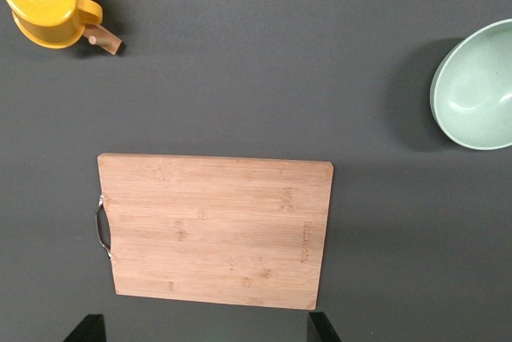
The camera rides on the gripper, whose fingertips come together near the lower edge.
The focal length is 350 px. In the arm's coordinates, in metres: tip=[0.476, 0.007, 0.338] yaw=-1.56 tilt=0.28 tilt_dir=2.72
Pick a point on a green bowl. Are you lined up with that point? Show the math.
Green bowl: at (471, 88)
Where the gripper would land: (250, 168)
Gap right in the picture ≈ 0.263 m
Gap up in the picture ≈ 0.101 m
Picture right, in the arm's axes = (cos(yaw), sin(yaw)) = (cos(-1.56), sin(-1.56)) = (0.011, -1.000)
Picture up, in the arm's axes = (-sin(yaw), cos(yaw)) = (1.000, 0.011)
Move = gap right × picture right + gap up × picture up = 0.263 × (0.011, -1.000) + 0.101 × (1.000, 0.011) = (0.104, -0.262) m
New position = tip + move = (0.476, 0.007) + (0.104, -0.262) = (0.580, -0.255) m
Distance to move = √(0.104² + (-0.262)²) = 0.282 m
Lined up (within 0.02 m)? 0.282 ≥ 0.02, so no
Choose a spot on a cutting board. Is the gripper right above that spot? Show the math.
Cutting board: at (207, 229)
Where the gripper would land: (250, 168)
Gap right in the picture ≈ -0.065 m
Gap up in the picture ≈ -0.094 m
Picture right, in the arm's axes = (cos(yaw), sin(yaw)) = (cos(-1.56), sin(-1.56)) = (0.011, -1.000)
Picture up, in the arm's axes = (-sin(yaw), cos(yaw)) = (1.000, 0.011)
Move = gap right × picture right + gap up × picture up = -0.065 × (0.011, -1.000) + (-0.094) × (1.000, 0.011) = (-0.095, 0.064) m
New position = tip + move = (0.476, 0.007) + (-0.095, 0.064) = (0.381, 0.071) m
Distance to move = √((-0.095)² + 0.064²) = 0.115 m
Lined up (within 0.02 m)? 0.115 ≥ 0.02, so no
